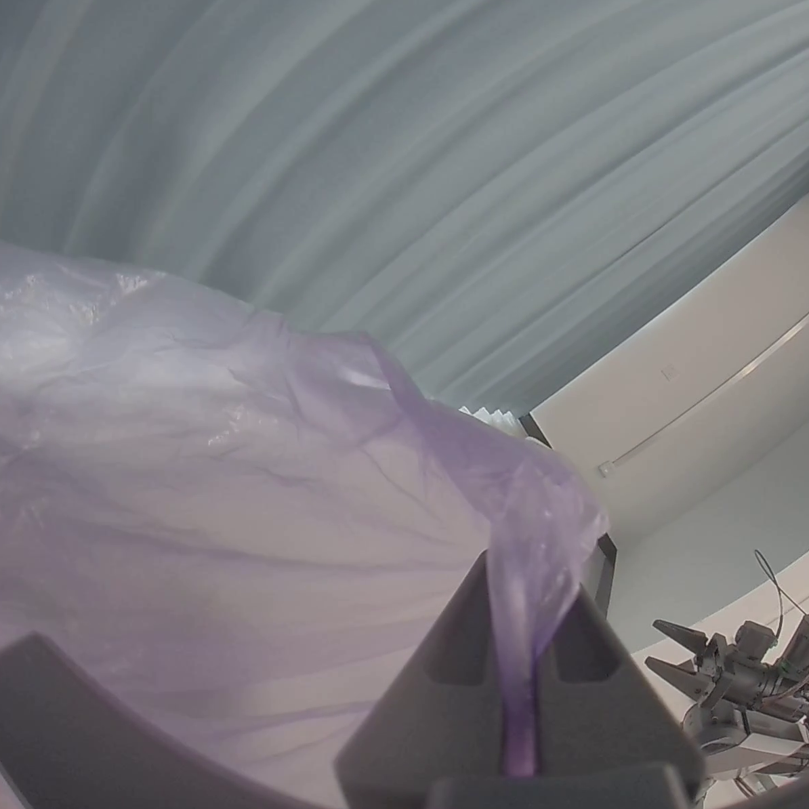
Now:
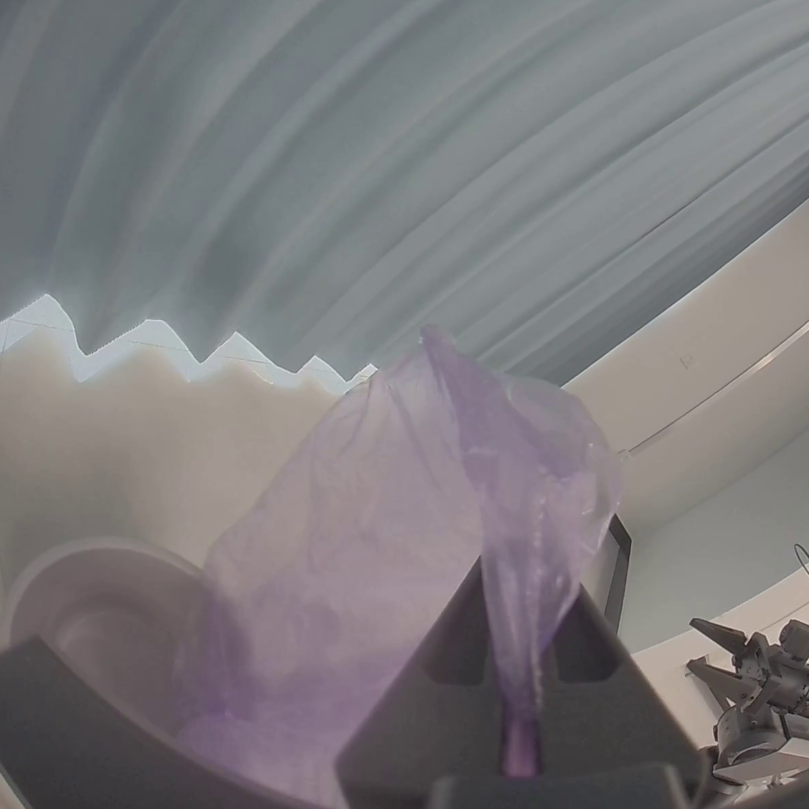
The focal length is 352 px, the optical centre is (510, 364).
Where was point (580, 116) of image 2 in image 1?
[552, 149]
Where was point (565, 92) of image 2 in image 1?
[538, 126]
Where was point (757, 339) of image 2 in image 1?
[737, 351]
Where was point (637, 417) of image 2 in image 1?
[621, 429]
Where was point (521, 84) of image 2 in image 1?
[496, 120]
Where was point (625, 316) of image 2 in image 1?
[606, 331]
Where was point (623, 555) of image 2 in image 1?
[608, 564]
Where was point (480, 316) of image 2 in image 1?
[463, 335]
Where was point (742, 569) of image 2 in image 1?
[723, 576]
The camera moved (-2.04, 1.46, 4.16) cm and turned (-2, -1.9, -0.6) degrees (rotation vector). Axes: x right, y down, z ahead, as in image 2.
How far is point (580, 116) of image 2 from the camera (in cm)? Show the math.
Same point in image 1: (552, 149)
Lens distortion: too large to triangulate
Depth: about 53.3 cm
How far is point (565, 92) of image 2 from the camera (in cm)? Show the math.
Same point in image 1: (538, 126)
Lens distortion: too large to triangulate
Depth: about 50.8 cm
